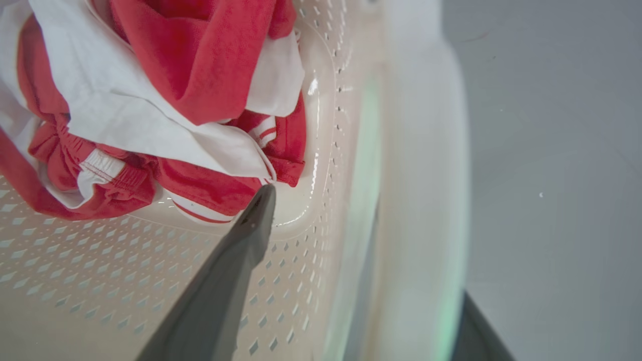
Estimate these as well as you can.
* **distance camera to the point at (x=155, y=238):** 226 mm.
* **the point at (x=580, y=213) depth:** 210 mm.
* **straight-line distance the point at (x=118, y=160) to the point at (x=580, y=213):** 392 mm.
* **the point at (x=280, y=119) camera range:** 196 mm.
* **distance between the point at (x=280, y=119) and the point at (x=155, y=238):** 161 mm.
